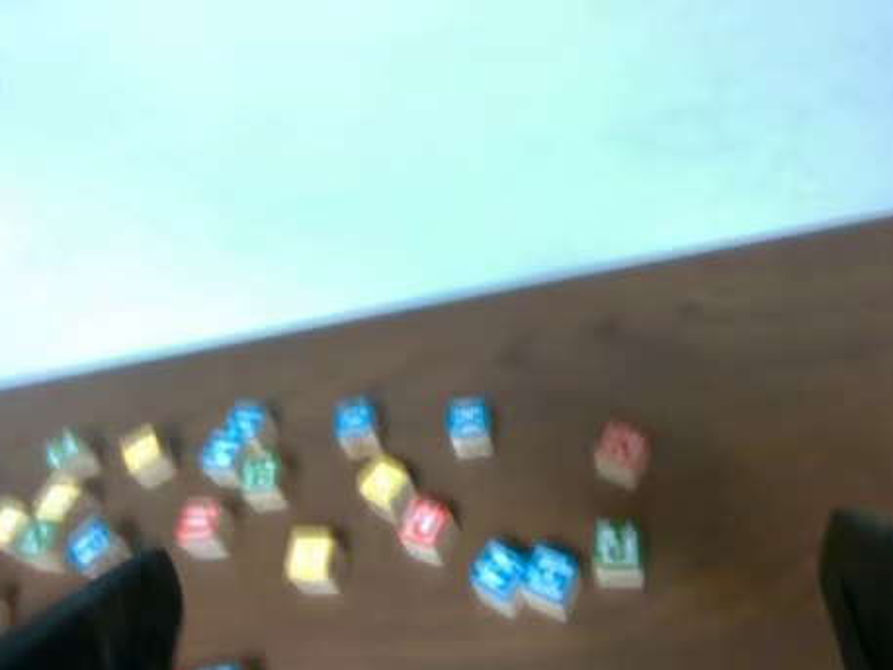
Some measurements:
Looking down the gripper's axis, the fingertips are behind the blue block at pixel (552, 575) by 24.4 centimeters.
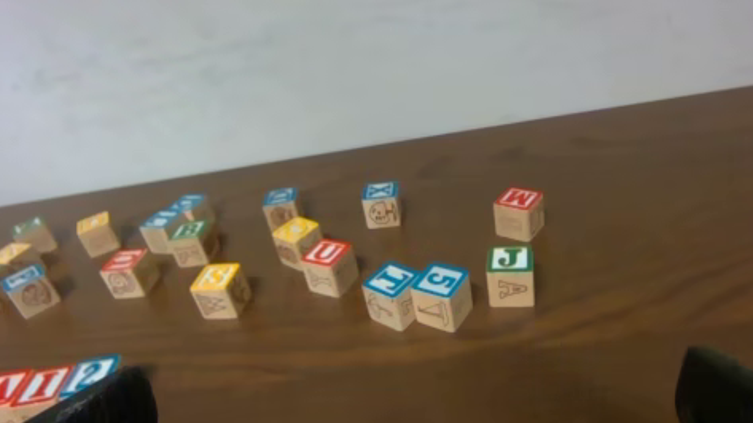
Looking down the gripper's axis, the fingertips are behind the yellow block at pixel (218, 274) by 26.3 centimeters.
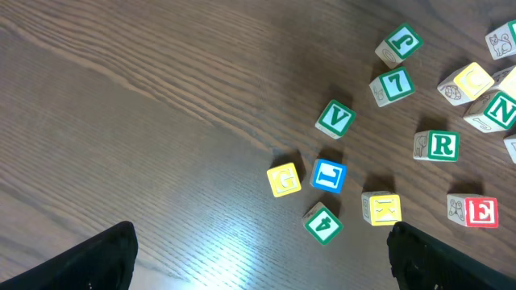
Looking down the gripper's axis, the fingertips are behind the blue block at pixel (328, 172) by 16.1 centimeters.
